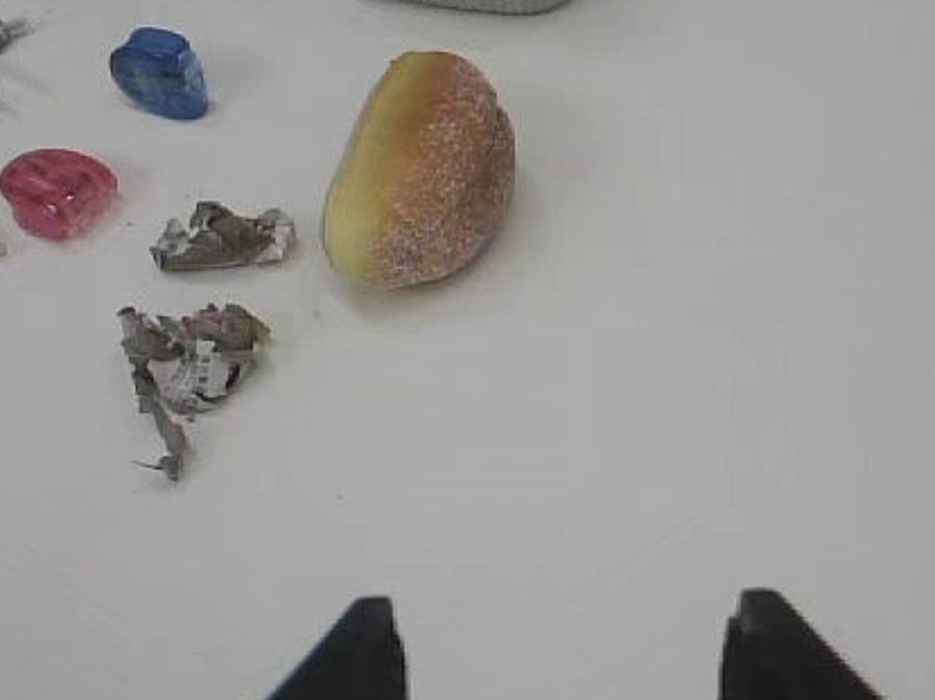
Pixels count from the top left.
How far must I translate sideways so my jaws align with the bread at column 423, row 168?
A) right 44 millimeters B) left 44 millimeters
B) left 44 millimeters
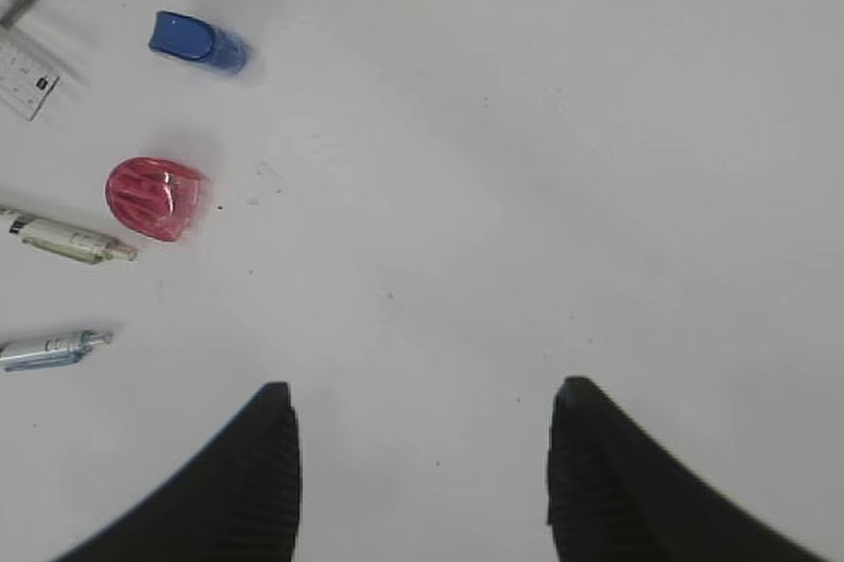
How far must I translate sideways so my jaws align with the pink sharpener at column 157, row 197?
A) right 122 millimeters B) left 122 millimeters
B) left 122 millimeters
